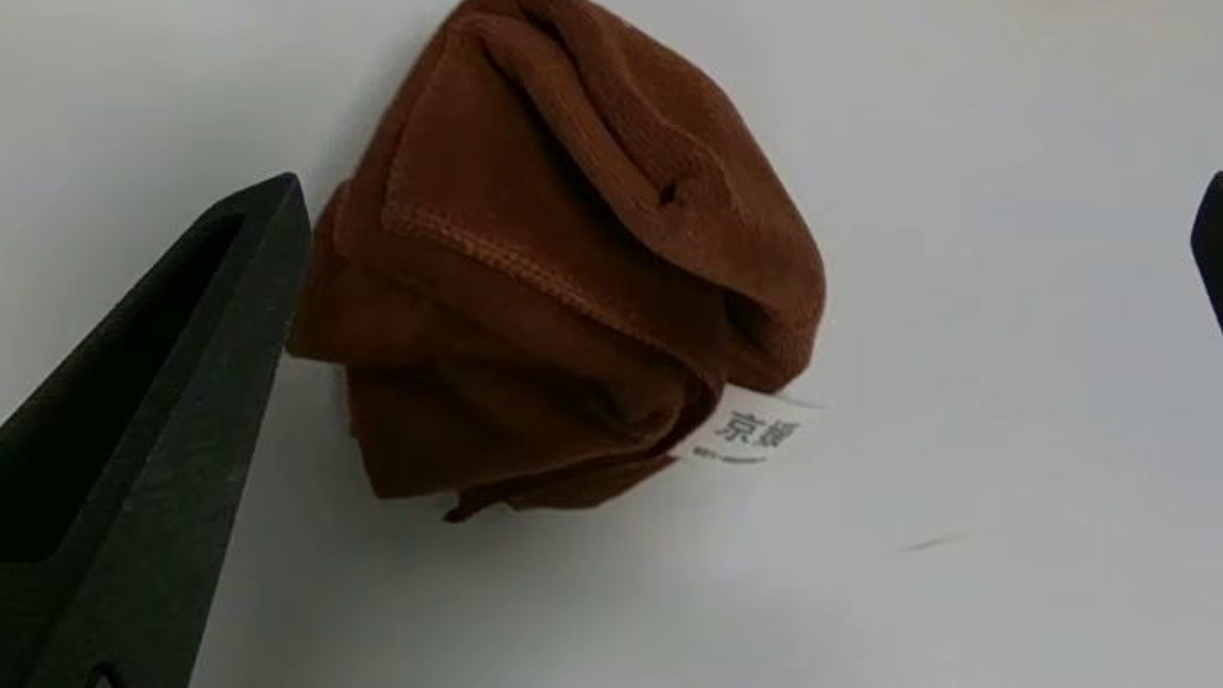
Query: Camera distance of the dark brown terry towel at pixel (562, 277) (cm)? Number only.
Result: 24.2
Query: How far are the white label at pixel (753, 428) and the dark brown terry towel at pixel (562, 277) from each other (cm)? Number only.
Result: 7.0
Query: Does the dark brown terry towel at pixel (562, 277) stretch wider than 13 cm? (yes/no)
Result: no
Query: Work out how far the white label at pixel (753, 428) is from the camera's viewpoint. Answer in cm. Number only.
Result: 28.3
